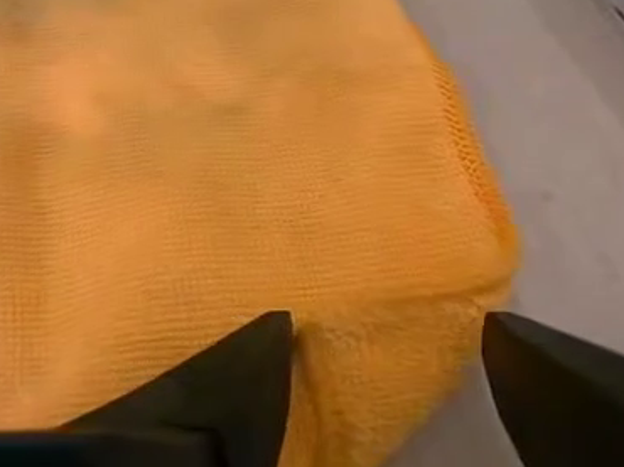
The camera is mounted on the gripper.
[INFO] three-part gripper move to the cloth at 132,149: Left 2.3 inches; up 1.2 inches; forward 1.7 inches.
